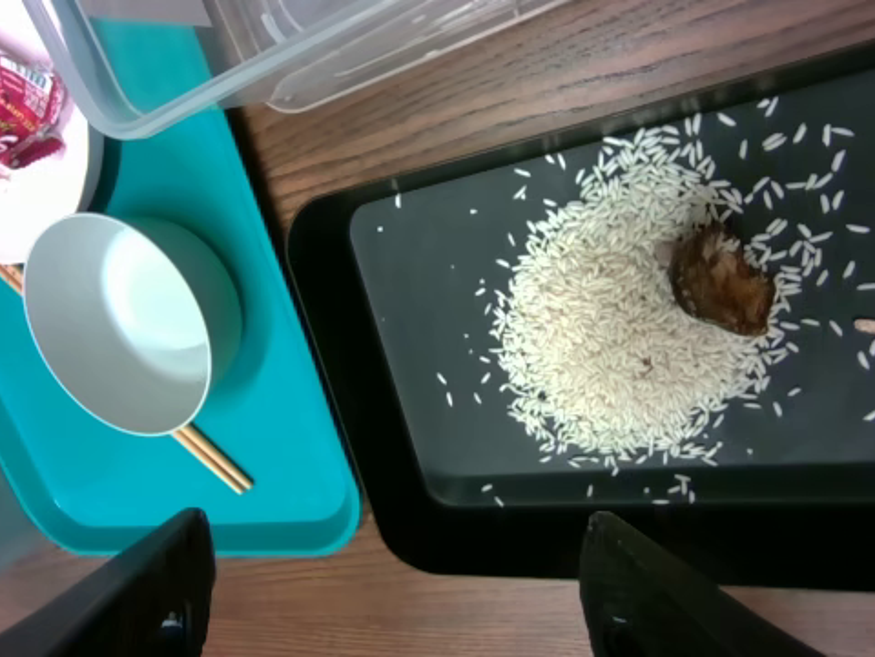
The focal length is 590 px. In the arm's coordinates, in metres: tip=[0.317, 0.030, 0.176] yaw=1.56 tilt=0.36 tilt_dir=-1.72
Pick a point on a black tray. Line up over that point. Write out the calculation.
Black tray: at (806, 519)
Going straight down, the gripper lands at: (545, 261)
Offset right in the picture ≈ 0.118 m
Offset up in the picture ≈ -0.098 m
Picture right, in the arm's axes = (cos(yaw), sin(yaw)) = (cos(1.56), sin(1.56)) = (0.011, 1.000)
Picture up, in the arm's axes = (-sin(yaw), cos(yaw)) = (-1.000, 0.011)
Move = offset right * picture right + offset up * picture up = 0.118 * (0.011, 1.000) + (-0.098) * (-1.000, 0.011) = (0.099, 0.117) m
Goal = tip + move = (0.317, 0.030) + (0.099, 0.117) = (0.416, 0.147) m
Distance to move = sqrt(0.099^2 + 0.117^2) = 0.153 m
Lined up before the move (within 0.02 m)? 0.153 >= 0.02, so no
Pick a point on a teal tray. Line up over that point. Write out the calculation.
Teal tray: at (104, 482)
Going straight down, the gripper lands at: (545, 261)
Offset right in the picture ≈ -0.295 m
Offset up in the picture ≈ -0.196 m
Picture right, in the arm's axes = (cos(yaw), sin(yaw)) = (cos(1.56), sin(1.56)) = (0.011, 1.000)
Picture up, in the arm's axes = (-sin(yaw), cos(yaw)) = (-1.000, 0.011)
Move = offset right * picture right + offset up * picture up = -0.295 * (0.011, 1.000) + (-0.196) * (-1.000, 0.011) = (0.193, -0.297) m
Goal = tip + move = (0.317, 0.030) + (0.193, -0.297) = (0.510, -0.267) m
Distance to move = sqrt(0.193^2 + (-0.297)^2) = 0.354 m
Lined up before the move (within 0.02 m)? 0.354 >= 0.02, so no
